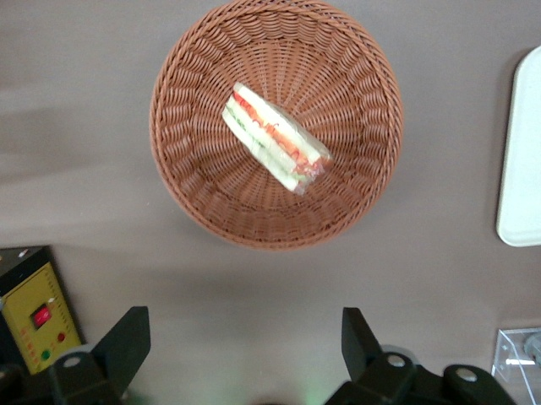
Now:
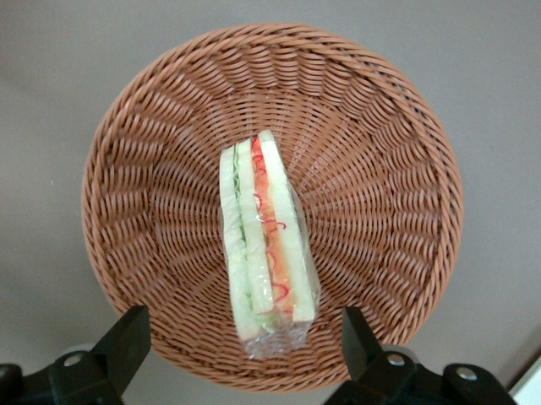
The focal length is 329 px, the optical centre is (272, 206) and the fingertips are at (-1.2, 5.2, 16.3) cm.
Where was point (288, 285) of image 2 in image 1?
[297, 149]
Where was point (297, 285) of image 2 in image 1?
[301, 145]
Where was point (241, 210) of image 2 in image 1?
[251, 134]
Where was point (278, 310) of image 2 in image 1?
[300, 164]
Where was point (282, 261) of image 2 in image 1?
[286, 140]
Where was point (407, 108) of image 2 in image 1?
[338, 24]
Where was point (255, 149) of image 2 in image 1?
[238, 98]
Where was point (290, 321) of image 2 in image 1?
[309, 165]
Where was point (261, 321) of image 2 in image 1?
[295, 175]
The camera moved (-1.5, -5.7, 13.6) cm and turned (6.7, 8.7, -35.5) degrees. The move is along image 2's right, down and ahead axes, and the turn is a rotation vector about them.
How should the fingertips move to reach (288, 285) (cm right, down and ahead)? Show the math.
Match in image 1: (297, 149)
Lens distortion: small
Corrected for the turn = (297, 149) rotated by (-6.7, -8.7, 35.5) degrees = (267, 196)
Parallax in y = 196 - 285 = -89 px
Pixels from centre = 196 - 206 = -10 px
Depth = (focal length * move down - pixels from centre * move ahead) / parallax = (329 * (-5.7) - (-10) * 13.6) / (-89) = (-1875.3 - (-136)) / (-89) = -1739.3 / (-89) = 19.5 cm
Right of the camera = (x - centre x) * depth / focal length = (288 - 272) * 19.5 / 329 = 0.9 cm
Down from the camera = (y - centre y) * depth / focal length = (285 - 206) * 19.5 / 329 = 4.7 cm
Offset = (right, down, depth) - fingertips = (0.9, 4.7, 19.5) - (-1.2, 5.2, 16.3) = (2.1, -0.5, 3.2) cm
Would closing now pinch that exact spot? no
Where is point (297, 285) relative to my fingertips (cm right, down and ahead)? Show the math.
Match in image 1: (301, 145)
Lens distortion: small
Corrected for the turn = (301, 145) rotated by (-6.7, -8.7, 35.5) degrees = (272, 195)
Parallax in y = 195 - 285 = -90 px
Pixels from centre = 195 - 206 = -11 px
Depth = (focal length * move down - pixels from centre * move ahead) / parallax = (329 * (-5.7) - (-11) * 13.6) / (-90) = (-1875.3 - (-149.6)) / (-90) = -1725.7 / (-90) = 19.2 cm
Right of the camera = (x - centre x) * depth / focal length = (297 - 272) * 19.2 / 329 = 1.5 cm
Down from the camera = (y - centre y) * depth / focal length = (285 - 206) * 19.2 / 329 = 4.6 cm
Offset = (right, down, depth) - fingertips = (1.5, 4.6, 19.2) - (-1.2, 5.2, 16.3) = (2.7, -0.6, 2.9) cm
Would closing now pinch that exact spot? no
